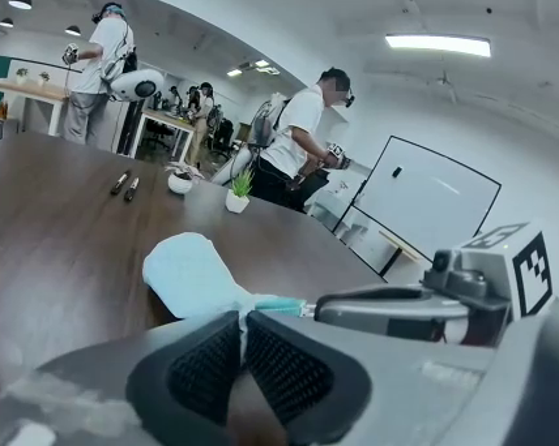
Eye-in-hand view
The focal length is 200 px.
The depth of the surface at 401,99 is 2.7 m.
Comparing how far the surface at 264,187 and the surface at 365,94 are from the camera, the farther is the surface at 365,94.
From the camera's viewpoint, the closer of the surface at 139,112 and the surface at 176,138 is the surface at 139,112.
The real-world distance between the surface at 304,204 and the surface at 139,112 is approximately 2.9 m.
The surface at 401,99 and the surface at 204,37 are 4.4 m apart.
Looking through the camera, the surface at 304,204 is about 3.5 m away.
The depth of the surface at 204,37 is 3.3 m.
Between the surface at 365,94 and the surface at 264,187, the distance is 3.3 m.
